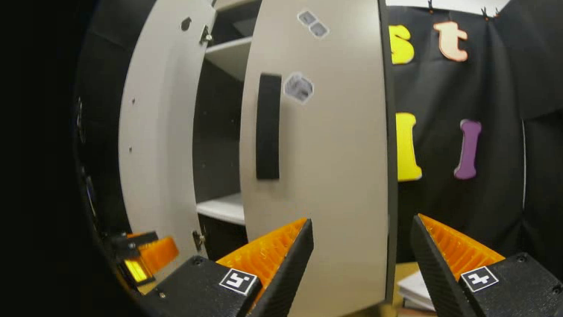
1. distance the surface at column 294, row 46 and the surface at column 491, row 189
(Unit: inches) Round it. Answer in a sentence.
The distance is about 36 in.
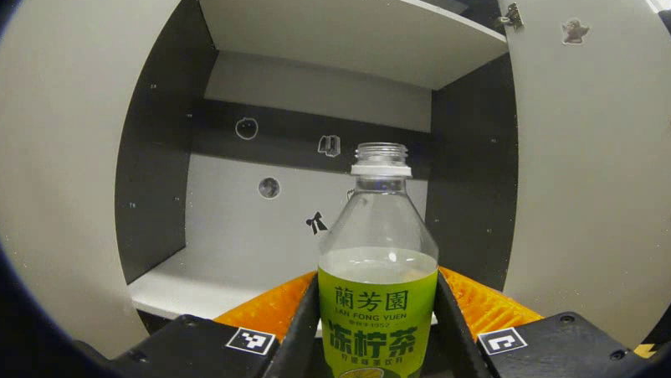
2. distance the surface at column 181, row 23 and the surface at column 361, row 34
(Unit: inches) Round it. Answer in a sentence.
The distance is about 11 in.
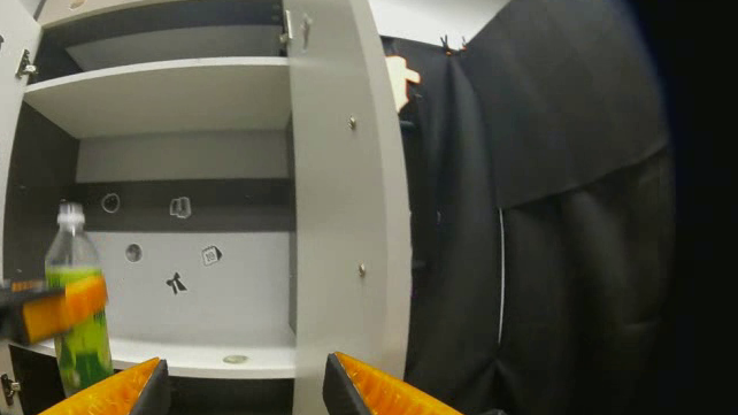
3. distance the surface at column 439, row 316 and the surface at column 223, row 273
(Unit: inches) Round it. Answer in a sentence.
The distance is about 25 in.
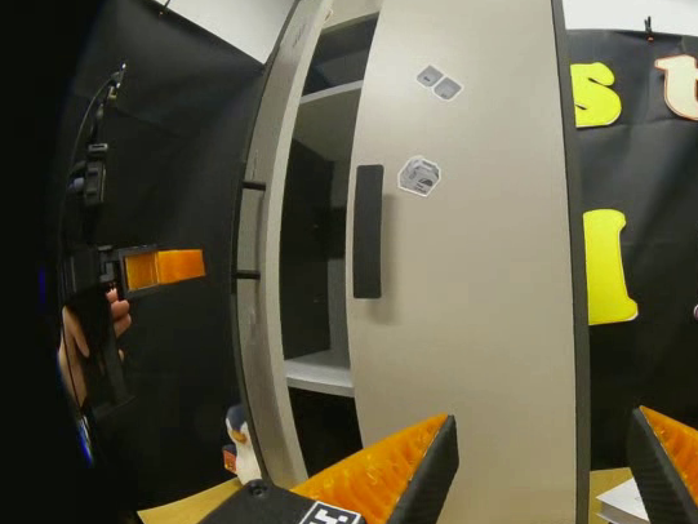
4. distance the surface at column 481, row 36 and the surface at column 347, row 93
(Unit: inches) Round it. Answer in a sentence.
The distance is about 8 in.
